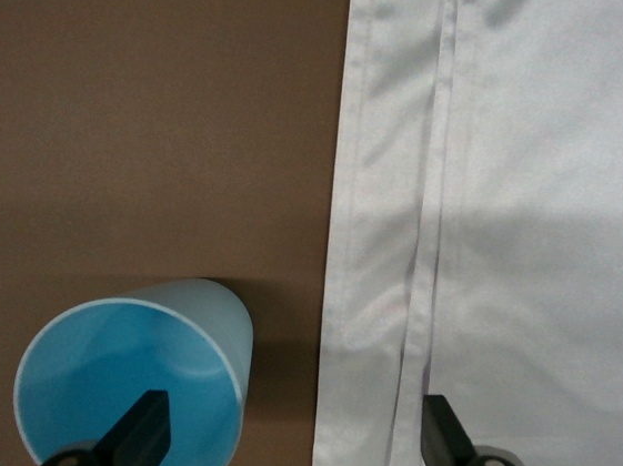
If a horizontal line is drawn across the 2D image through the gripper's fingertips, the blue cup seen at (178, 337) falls above it.
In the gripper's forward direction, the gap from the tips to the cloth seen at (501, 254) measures 2 inches.
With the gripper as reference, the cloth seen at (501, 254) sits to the right.
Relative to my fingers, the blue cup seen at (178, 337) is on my left.
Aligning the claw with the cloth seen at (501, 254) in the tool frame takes 4 inches right and 2 inches up.
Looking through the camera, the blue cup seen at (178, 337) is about 9 inches away.
